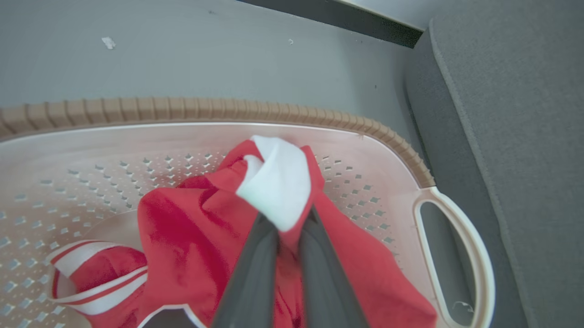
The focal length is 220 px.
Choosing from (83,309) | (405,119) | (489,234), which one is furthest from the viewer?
(405,119)

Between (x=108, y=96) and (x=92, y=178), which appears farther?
(x=108, y=96)

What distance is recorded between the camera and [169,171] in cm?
15.8

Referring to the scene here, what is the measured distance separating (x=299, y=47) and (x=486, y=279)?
0.378 meters

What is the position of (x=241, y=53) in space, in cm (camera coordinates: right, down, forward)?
(-7.4, -15.0, 32.1)

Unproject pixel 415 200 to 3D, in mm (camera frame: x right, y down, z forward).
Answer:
(96, 34, 173)

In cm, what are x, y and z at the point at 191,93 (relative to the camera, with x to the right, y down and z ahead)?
(-12.4, -7.8, 26.9)

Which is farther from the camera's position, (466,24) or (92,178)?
(466,24)

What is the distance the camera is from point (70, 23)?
0.229 meters

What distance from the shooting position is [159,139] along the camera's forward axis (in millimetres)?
125

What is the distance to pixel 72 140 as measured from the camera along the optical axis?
0.333 ft

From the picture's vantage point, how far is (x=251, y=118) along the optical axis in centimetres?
13.5

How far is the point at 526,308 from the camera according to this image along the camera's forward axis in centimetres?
23.6

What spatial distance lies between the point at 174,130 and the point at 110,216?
120mm

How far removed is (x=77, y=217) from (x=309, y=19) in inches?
17.01

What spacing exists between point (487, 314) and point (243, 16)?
43.4cm

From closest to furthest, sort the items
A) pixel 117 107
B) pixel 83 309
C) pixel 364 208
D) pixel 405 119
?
pixel 117 107, pixel 83 309, pixel 364 208, pixel 405 119

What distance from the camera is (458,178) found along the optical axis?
0.302 m

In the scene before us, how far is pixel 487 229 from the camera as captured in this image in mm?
271

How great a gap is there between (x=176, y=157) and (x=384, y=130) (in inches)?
5.78

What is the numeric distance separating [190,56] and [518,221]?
0.443m

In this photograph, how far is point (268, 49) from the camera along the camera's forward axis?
0.346 metres

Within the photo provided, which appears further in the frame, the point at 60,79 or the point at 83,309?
the point at 60,79
